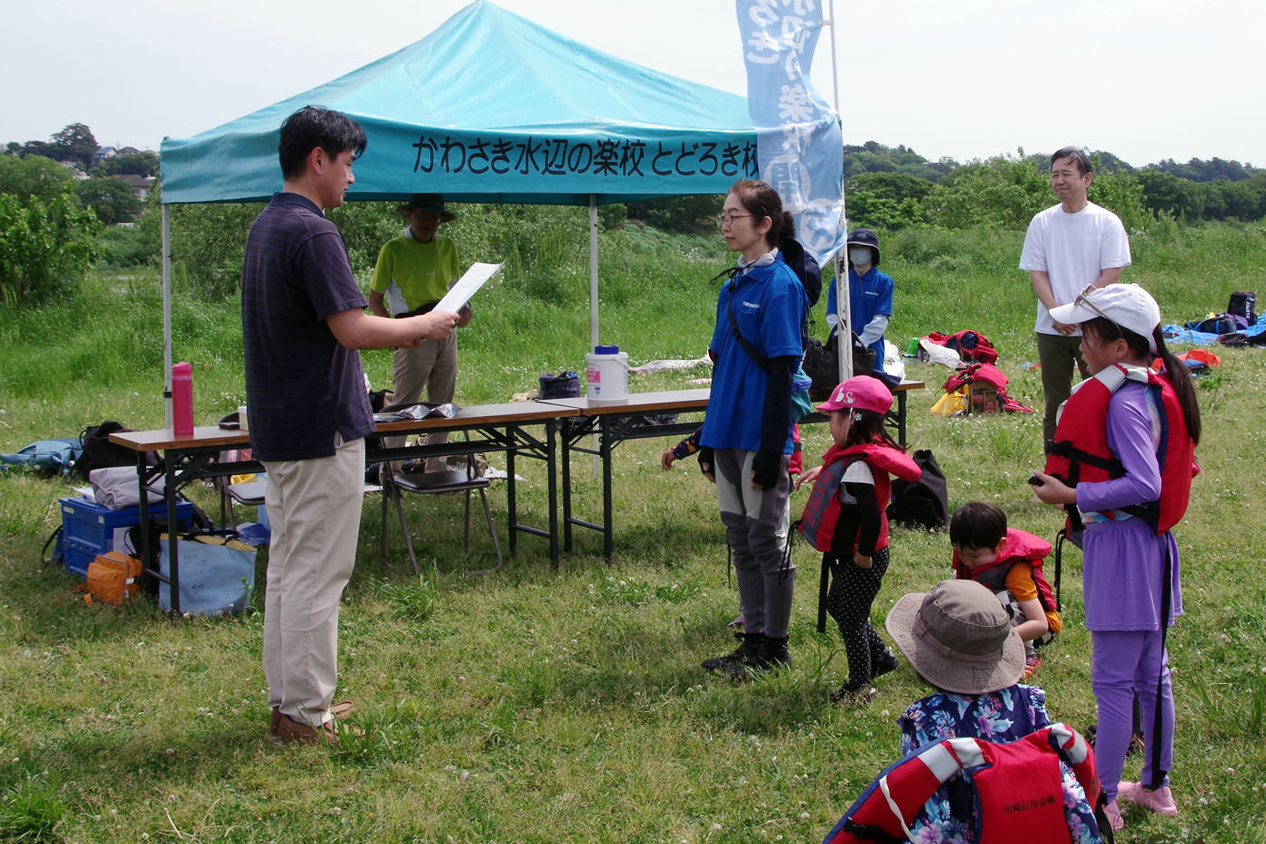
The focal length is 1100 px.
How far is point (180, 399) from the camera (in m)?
4.766
